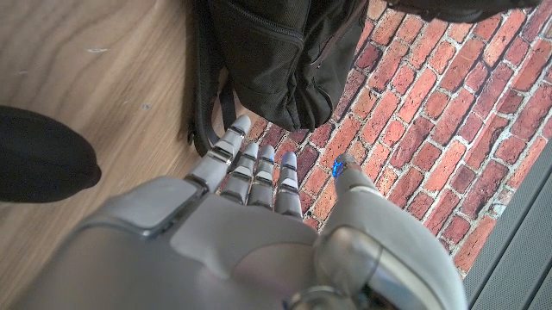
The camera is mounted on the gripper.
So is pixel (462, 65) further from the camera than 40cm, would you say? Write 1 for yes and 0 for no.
1
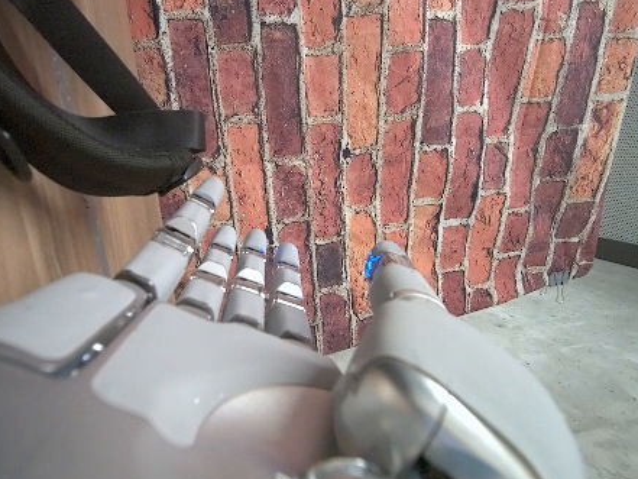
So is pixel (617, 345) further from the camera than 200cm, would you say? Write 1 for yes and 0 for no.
0
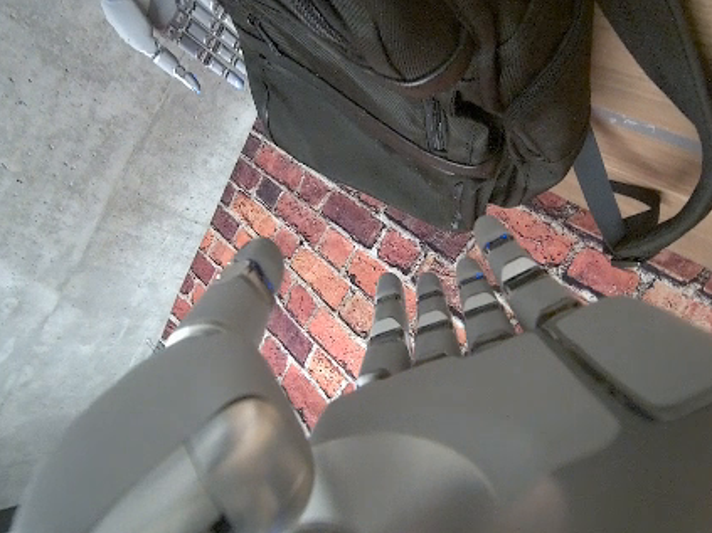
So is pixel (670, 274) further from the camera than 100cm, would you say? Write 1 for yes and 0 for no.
0
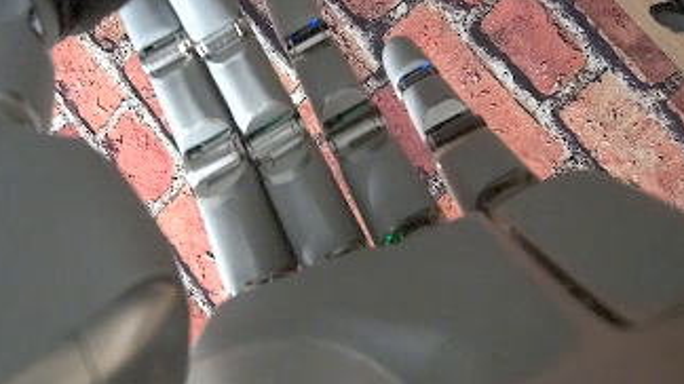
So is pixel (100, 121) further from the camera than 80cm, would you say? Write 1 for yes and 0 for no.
0
